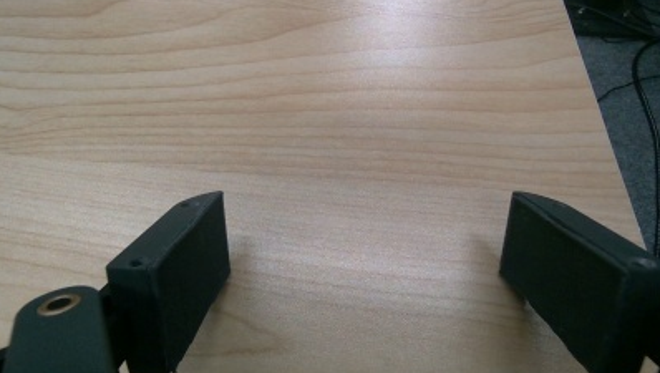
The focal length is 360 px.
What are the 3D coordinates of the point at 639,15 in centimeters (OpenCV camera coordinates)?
(112.0, -61.9, 128.6)

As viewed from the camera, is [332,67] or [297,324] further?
[332,67]

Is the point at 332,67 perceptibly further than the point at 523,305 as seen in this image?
Yes

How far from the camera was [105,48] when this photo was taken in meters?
0.150

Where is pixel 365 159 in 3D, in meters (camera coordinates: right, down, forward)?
(0.012, -0.009, 0.121)

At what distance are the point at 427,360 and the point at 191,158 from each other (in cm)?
9.5

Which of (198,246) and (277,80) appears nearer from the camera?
(198,246)

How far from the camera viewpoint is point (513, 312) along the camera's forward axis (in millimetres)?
96

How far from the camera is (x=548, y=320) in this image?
74mm

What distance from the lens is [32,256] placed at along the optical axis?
0.106 metres

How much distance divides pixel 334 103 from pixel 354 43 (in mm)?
34

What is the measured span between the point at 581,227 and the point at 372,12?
128 mm

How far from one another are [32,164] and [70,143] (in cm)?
1.3

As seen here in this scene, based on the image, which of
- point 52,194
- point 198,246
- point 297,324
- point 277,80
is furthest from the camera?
point 277,80

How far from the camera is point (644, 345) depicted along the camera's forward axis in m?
0.059

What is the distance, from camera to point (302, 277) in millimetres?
102

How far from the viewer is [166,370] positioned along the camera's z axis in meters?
0.063

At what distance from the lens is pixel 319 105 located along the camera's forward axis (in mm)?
133

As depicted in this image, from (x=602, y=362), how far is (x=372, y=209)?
0.216 feet

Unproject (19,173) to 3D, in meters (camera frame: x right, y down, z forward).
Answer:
(-0.103, -0.004, 0.120)

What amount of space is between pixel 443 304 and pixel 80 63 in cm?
16.2

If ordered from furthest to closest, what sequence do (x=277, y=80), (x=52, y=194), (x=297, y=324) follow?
(x=277, y=80)
(x=52, y=194)
(x=297, y=324)

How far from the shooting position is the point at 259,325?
0.315 feet
